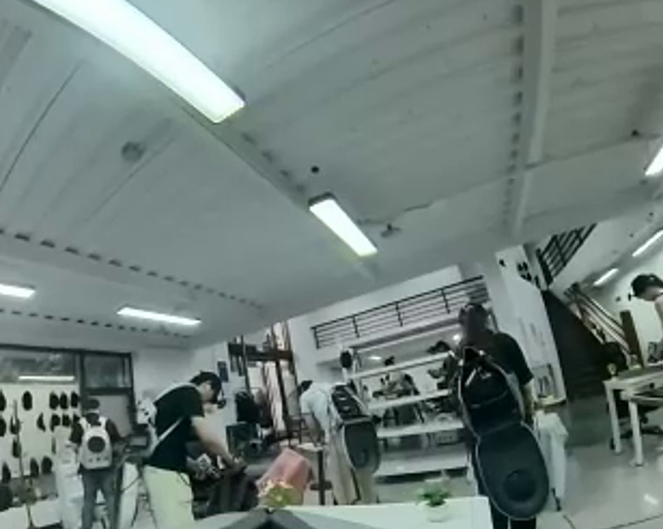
For this image, determine the depth of the surface at (136, 143).
~193 cm
Please compare the surface at (87, 284) and the surface at (291, 304) and say which is nearer to the camera.
The surface at (87, 284)
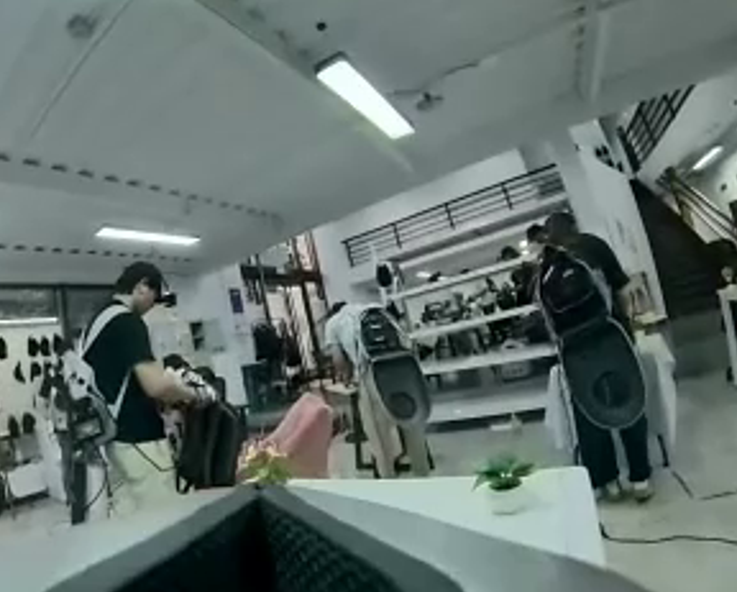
For this image, determine the depth of the surface at (21, 449).
~314 cm
Please compare the surface at (474, 157) and the surface at (254, 283) and say which is nearer to the camera.
The surface at (474, 157)
